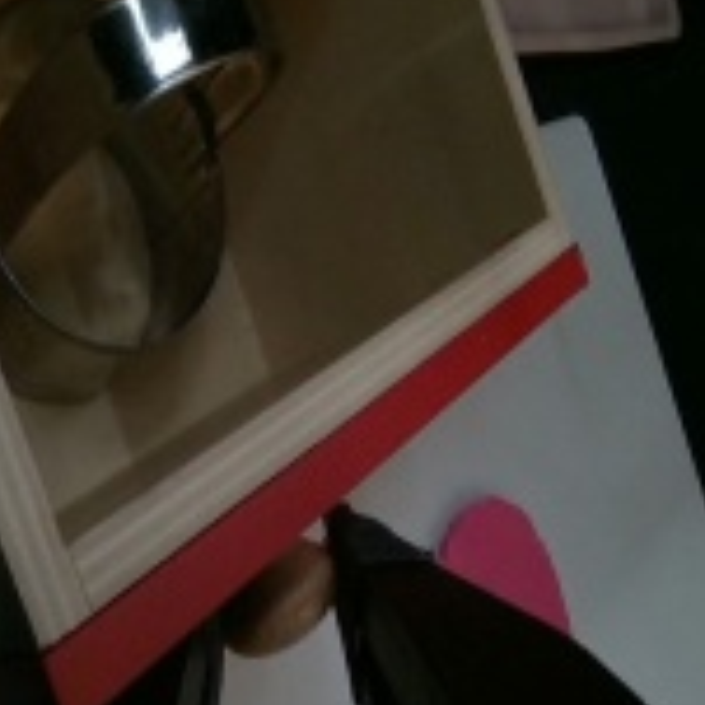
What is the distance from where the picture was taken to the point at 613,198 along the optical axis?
0.366 meters

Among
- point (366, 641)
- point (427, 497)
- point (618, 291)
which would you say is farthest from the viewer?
point (618, 291)

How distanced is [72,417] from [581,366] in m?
0.218

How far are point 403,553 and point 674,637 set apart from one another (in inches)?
9.15

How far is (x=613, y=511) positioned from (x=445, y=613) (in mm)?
221

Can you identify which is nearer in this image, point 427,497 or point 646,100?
point 427,497

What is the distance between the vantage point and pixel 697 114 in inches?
17.85

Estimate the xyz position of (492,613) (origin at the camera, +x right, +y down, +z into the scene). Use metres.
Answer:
(0.019, 0.027, 0.102)

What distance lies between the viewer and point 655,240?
15.15 inches

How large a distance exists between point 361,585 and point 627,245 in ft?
0.939

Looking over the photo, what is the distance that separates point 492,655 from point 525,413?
7.66 inches

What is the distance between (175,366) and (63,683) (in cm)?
11.1

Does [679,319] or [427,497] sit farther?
[679,319]

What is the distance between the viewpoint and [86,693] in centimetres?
7.1

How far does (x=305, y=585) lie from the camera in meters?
0.117

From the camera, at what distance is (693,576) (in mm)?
332

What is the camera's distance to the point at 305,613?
0.384 ft

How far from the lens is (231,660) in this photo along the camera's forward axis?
17.4cm

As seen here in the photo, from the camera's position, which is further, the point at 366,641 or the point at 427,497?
the point at 427,497

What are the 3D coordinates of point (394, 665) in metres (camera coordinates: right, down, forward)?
(0.006, 0.033, 0.100)

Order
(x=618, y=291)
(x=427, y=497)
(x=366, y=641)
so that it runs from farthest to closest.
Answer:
(x=618, y=291), (x=427, y=497), (x=366, y=641)

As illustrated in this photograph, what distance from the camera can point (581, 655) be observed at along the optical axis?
3.51 inches

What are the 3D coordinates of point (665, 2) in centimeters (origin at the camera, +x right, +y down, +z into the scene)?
(17.4, -14.6, 44.8)
